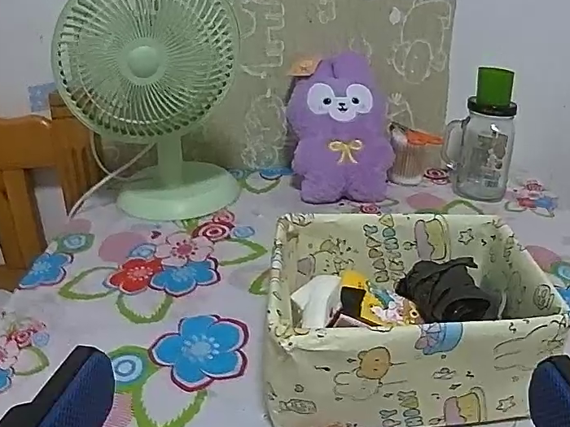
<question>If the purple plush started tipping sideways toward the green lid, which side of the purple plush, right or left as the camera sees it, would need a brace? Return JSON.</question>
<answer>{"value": "right"}</answer>
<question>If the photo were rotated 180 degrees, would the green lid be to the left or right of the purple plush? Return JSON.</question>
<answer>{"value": "left"}</answer>
